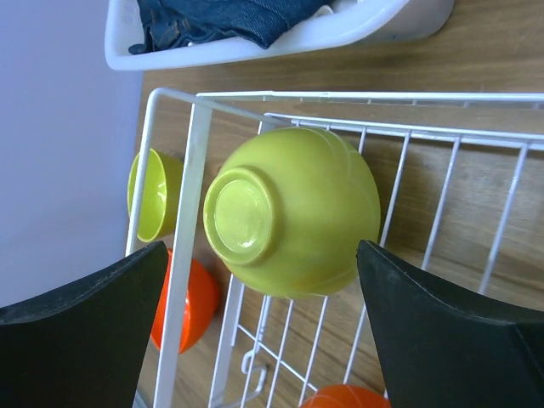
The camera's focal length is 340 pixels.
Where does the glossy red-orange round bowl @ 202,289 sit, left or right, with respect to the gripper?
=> Left!
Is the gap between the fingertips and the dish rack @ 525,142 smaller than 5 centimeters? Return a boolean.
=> False
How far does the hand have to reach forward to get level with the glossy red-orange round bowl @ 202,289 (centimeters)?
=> 7.1 centimeters or so.
